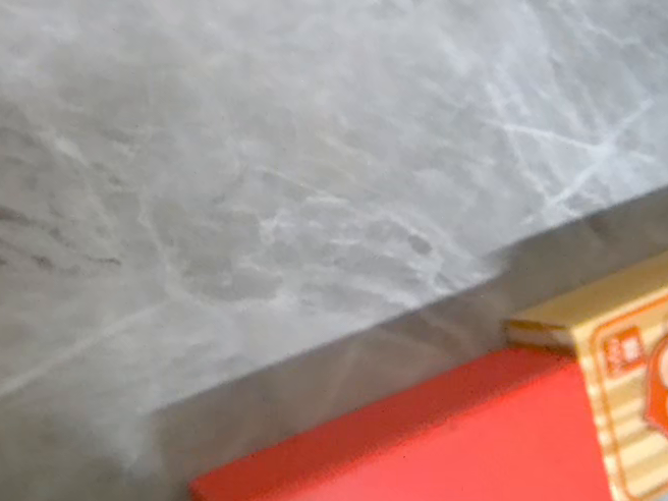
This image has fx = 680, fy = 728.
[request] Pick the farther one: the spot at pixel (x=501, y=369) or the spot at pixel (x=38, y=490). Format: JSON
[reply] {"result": "spot at pixel (x=501, y=369)"}
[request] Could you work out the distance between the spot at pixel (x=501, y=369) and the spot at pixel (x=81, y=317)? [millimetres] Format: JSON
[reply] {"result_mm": 66}
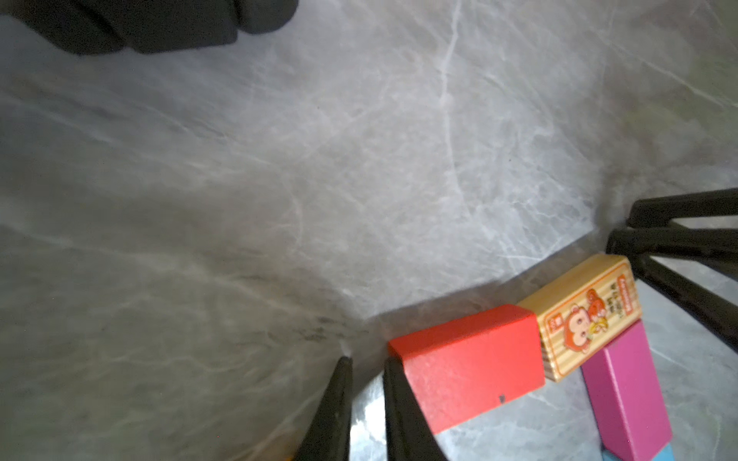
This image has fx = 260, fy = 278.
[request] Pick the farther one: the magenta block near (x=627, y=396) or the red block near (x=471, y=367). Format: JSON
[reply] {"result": "magenta block"}
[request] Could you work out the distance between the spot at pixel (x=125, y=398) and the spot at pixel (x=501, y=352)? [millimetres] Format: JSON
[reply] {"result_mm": 128}
